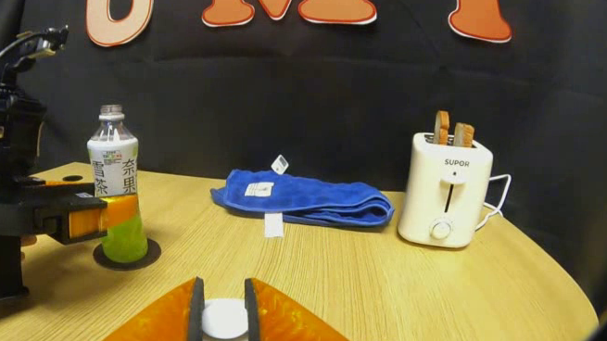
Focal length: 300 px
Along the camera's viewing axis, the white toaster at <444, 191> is 36.9 centimetres out.
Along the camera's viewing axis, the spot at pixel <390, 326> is 24.5 centimetres out.
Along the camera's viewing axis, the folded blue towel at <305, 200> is 50.8 centimetres out.
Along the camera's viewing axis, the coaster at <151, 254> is 33.4 centimetres out.
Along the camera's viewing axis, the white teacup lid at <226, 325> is 11.0 centimetres out.
